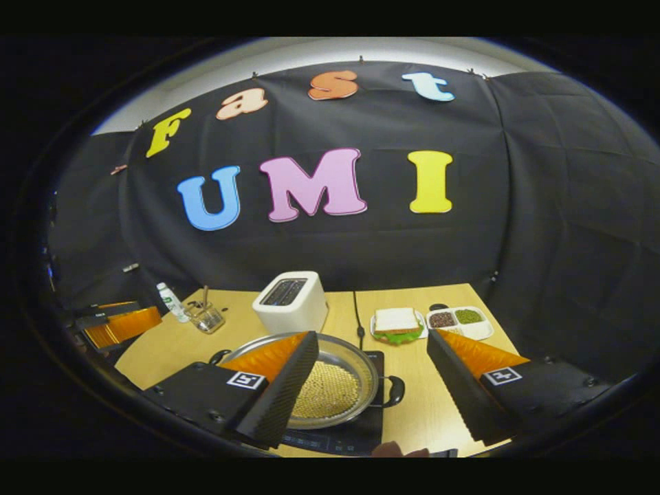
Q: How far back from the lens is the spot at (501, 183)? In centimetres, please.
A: 53.4 cm
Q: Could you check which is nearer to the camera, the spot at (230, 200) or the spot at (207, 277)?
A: The spot at (230, 200)
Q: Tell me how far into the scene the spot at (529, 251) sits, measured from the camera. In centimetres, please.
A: 49.9 cm
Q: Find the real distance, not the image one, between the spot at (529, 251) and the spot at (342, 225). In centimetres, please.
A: 72.9 cm
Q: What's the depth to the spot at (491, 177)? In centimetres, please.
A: 53.6 cm
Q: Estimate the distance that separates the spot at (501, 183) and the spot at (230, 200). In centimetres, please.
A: 104.5 cm
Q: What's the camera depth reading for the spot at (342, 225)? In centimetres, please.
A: 70.4 cm
